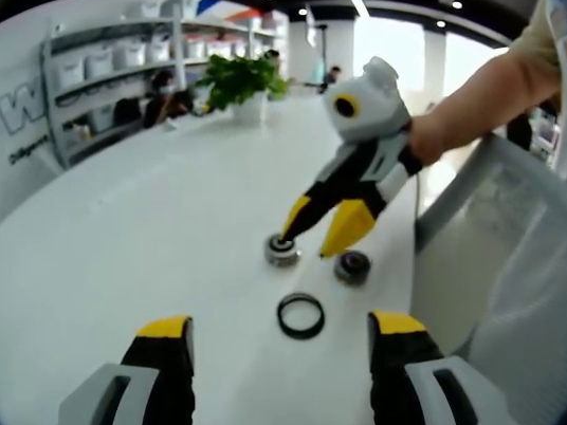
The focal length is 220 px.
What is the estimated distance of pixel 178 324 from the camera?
0.090m

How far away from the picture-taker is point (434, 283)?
0.829 feet

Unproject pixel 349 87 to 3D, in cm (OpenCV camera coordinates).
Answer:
(6.2, -11.6, 18.0)

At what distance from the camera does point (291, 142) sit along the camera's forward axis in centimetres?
63.0

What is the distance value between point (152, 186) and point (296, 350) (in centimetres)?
43.7

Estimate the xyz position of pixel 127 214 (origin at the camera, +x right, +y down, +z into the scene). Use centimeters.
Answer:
(-29.4, 0.3, 35.2)

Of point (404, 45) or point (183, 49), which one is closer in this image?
point (183, 49)

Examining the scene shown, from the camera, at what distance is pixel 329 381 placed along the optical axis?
0.148 meters

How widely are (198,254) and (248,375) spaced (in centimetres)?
16.8

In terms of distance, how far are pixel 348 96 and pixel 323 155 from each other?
0.356m

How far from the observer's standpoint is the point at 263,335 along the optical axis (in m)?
0.186

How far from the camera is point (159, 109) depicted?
1.551 m

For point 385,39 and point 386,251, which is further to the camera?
point 385,39

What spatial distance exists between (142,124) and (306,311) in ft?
7.334

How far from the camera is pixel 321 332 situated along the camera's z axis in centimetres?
18.8

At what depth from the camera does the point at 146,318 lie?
190 mm

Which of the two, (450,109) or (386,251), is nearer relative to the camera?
(450,109)
